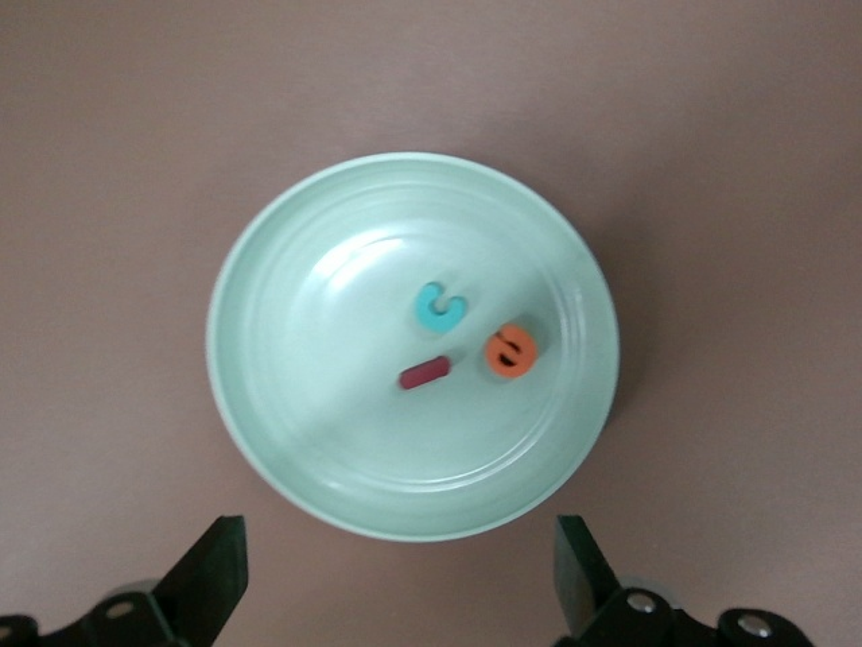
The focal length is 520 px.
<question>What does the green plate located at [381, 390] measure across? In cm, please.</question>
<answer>Maybe 19.4 cm.</answer>
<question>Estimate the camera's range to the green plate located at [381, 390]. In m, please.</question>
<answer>The camera is 0.272 m from the green plate located at [381, 390].</answer>
